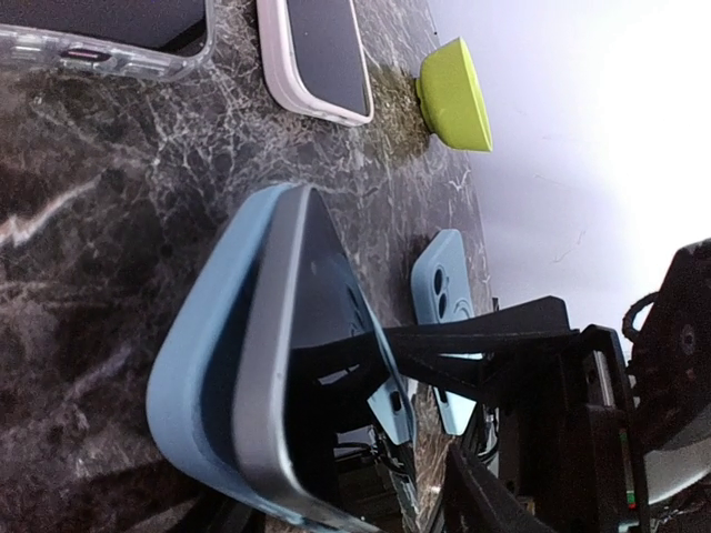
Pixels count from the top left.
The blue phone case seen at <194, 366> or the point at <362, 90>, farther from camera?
Probably the point at <362, 90>.
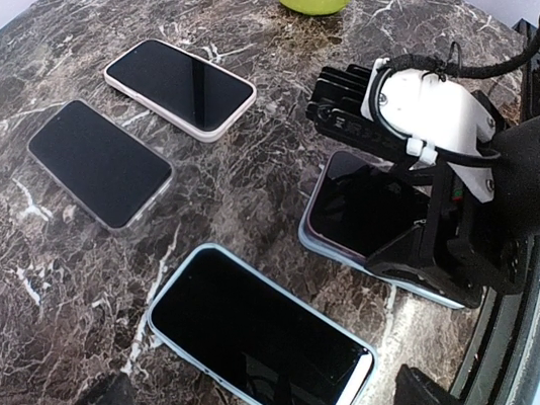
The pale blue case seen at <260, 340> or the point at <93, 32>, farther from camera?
Probably the point at <93, 32>.
